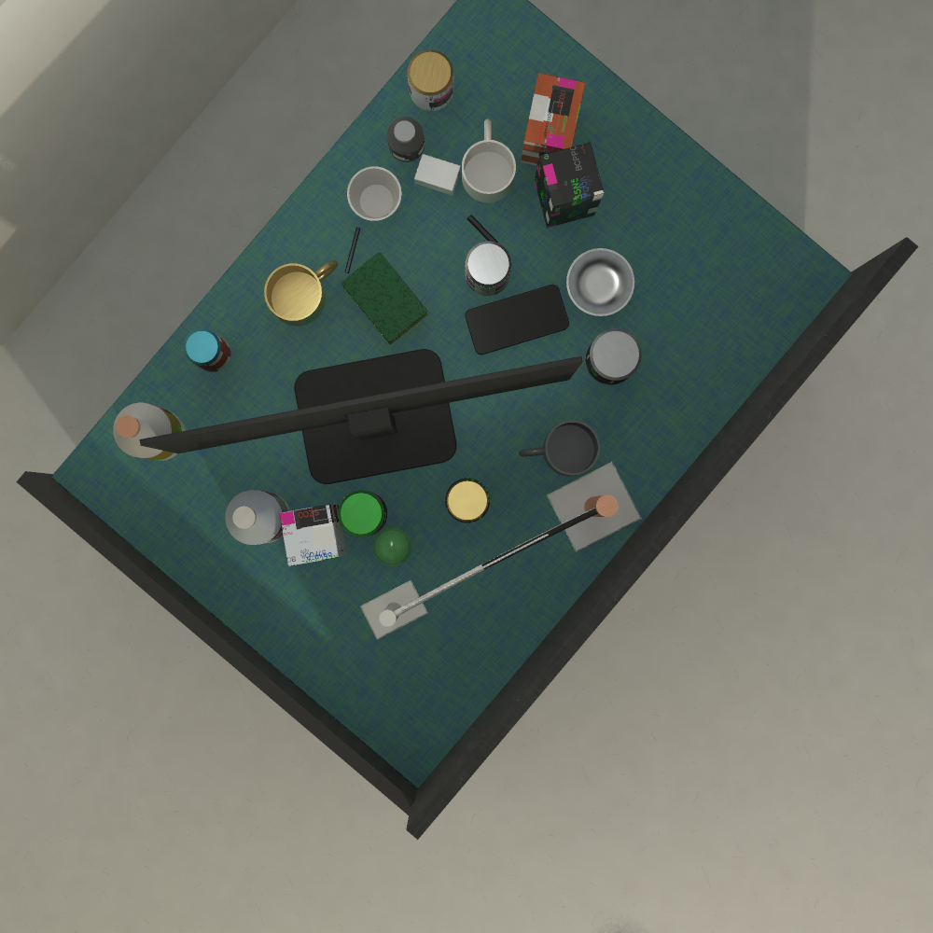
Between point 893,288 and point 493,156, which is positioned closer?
point 493,156

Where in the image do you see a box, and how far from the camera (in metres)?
(551, 117), 2.933 metres

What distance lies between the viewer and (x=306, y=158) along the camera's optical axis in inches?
146.68

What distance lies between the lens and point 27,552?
3.71 meters

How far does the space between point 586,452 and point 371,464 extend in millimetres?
316

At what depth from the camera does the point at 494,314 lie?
121.91 inches

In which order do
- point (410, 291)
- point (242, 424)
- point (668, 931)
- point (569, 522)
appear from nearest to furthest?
point (242, 424) → point (569, 522) → point (410, 291) → point (668, 931)

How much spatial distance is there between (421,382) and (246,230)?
76.6 centimetres

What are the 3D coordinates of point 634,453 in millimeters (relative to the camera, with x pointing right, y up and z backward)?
(248, 19, -3100)

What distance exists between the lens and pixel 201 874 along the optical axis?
369.6 cm

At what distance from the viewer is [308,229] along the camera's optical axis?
310.8 centimetres

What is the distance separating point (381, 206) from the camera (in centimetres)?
310.4

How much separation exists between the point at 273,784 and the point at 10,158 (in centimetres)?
126.7

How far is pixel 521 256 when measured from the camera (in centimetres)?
310.7

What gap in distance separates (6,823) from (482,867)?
0.84 metres

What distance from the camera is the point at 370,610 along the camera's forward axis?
10.104 ft

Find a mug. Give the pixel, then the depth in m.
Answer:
(568, 448), 3.096 m

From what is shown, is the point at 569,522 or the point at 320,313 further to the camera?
the point at 320,313

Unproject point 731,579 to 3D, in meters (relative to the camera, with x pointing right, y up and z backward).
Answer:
(0.466, -0.200, -3.709)
